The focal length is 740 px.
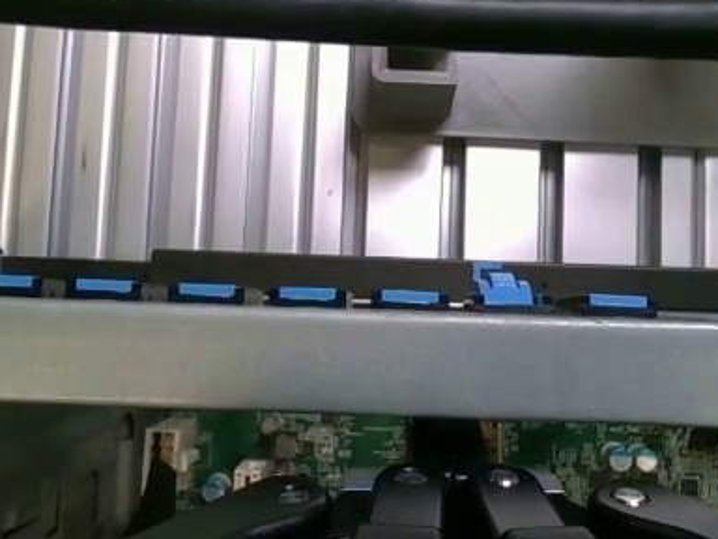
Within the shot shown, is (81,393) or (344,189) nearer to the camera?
(81,393)

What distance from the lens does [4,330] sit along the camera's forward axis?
0.125 meters

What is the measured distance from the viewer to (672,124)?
287mm

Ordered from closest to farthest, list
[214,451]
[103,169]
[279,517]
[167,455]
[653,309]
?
1. [279,517]
2. [653,309]
3. [167,455]
4. [214,451]
5. [103,169]

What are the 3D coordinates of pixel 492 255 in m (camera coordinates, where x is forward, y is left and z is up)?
(0.292, -0.053, 0.006)

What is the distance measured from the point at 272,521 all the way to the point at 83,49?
0.838 ft

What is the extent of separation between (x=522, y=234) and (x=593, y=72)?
7.1 centimetres

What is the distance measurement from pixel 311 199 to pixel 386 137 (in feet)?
0.128

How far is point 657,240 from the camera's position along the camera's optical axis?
29.0cm

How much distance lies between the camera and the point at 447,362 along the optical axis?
122 millimetres

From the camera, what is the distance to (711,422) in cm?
12.0

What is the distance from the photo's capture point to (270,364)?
0.123 metres

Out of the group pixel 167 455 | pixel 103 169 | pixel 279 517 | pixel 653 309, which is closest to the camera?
pixel 279 517

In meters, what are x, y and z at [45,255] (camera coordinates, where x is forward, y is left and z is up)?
(0.298, 0.125, 0.006)

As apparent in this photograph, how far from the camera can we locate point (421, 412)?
0.122 meters

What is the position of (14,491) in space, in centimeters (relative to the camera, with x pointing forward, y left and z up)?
(18.8, 8.6, -5.5)

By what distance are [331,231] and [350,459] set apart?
0.288 feet

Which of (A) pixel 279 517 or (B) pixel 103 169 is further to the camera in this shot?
(B) pixel 103 169

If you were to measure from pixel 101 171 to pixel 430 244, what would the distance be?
0.446 ft

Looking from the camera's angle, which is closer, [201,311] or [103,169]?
[201,311]

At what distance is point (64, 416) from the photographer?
0.214 m

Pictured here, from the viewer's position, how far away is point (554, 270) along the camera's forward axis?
0.900 feet

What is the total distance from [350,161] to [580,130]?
93 mm
